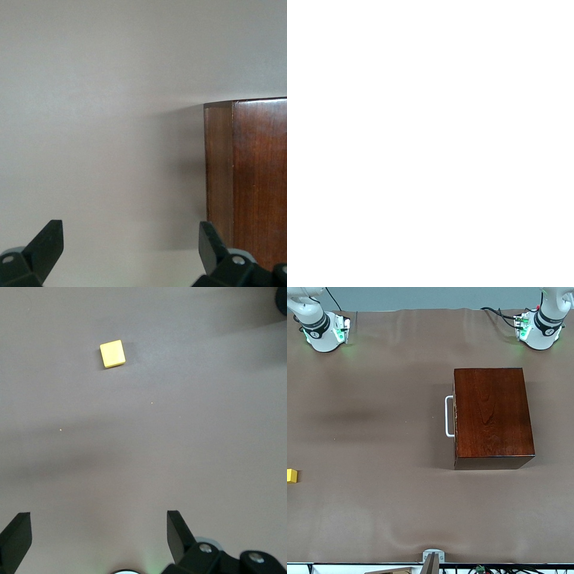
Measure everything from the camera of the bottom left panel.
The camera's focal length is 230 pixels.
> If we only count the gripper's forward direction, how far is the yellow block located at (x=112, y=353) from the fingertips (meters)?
around 0.383 meters
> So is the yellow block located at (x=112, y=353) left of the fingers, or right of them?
right
